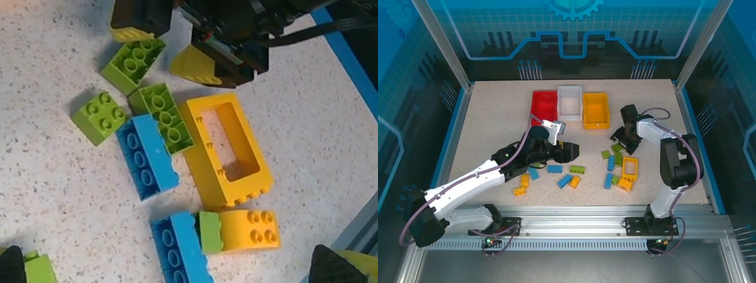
gripper pushed 110 mm where it points... still short of the orange brick at [251, 230]? Write 1 for yes and 0 for no.
Answer:
1
Side offset from my fingertips to the blue brick at [179, 256]?
Answer:
Compared with the fingertips, the blue brick at [179, 256] sits off to the side by 9 mm to the right.
In the direction the gripper is pointing, how far off is the blue brick at [179, 256]?
Answer:
Along where the gripper points, the separation between its tips and the blue brick at [179, 256] is 178 mm.
